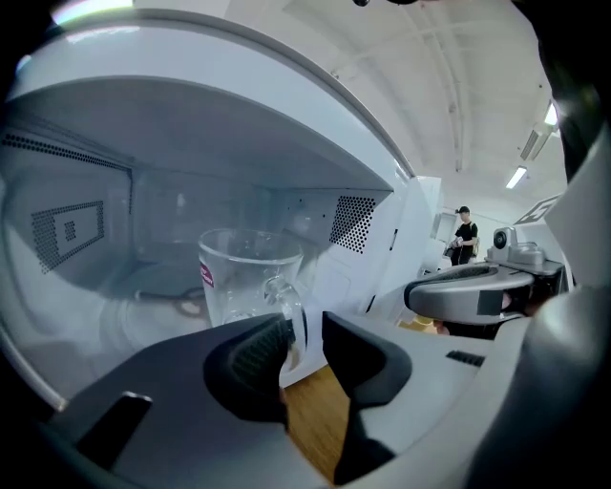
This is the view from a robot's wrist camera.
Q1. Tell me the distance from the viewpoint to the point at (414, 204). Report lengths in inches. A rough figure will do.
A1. 5 inches

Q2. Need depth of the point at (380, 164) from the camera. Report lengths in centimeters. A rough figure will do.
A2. 10 centimeters

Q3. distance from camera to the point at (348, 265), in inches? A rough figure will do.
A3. 6 inches

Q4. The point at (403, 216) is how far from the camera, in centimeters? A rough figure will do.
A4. 14 centimeters

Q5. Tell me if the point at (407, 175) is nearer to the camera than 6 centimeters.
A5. Nope

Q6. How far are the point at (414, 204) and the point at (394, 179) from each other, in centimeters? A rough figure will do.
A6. 5 centimeters

